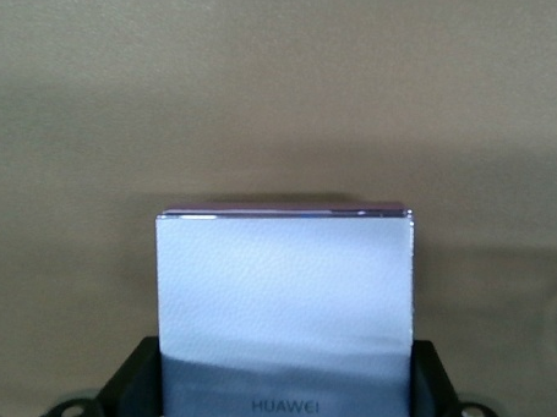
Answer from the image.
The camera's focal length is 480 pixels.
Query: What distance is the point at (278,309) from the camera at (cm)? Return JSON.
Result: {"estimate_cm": 13.8}
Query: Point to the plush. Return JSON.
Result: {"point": null}
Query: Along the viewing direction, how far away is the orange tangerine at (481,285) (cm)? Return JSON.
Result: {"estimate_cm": null}
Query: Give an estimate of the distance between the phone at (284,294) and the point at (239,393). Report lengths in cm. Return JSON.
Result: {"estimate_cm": 3.3}
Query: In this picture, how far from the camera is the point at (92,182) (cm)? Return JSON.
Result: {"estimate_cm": 17.1}
